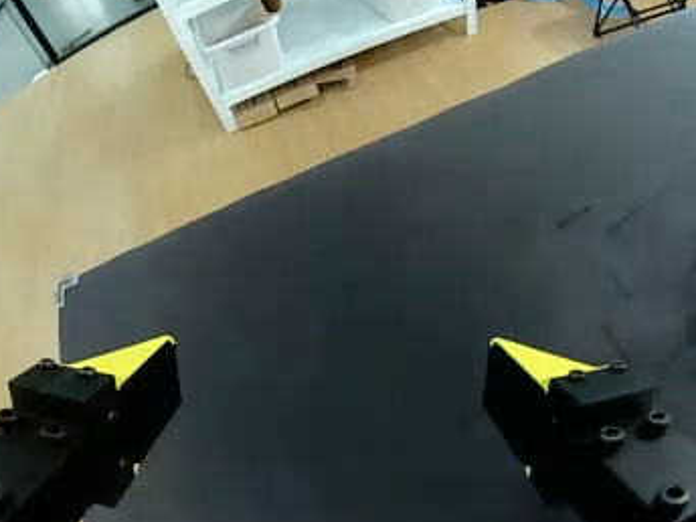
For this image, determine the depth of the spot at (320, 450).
0.311 m
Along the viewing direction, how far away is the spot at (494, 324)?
0.331 m
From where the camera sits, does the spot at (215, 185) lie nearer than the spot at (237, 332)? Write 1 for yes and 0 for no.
0
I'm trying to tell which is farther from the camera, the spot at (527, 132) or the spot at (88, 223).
the spot at (88, 223)
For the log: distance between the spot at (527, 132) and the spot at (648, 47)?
0.289 m
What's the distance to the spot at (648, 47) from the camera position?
0.440 m
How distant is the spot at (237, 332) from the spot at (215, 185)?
1.187 m
